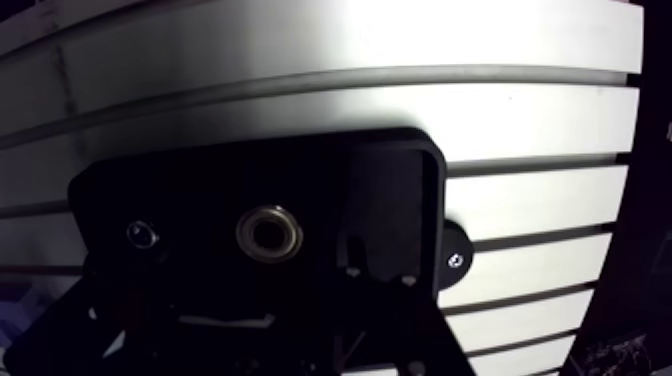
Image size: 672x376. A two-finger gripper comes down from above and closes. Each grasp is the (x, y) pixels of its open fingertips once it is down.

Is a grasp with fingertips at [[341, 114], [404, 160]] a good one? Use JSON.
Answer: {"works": false, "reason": "slips"}

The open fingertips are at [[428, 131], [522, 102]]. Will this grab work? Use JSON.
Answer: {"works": false, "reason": "finger_hits_object"}

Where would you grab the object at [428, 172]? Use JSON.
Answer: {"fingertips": [[377, 179], [478, 149]]}

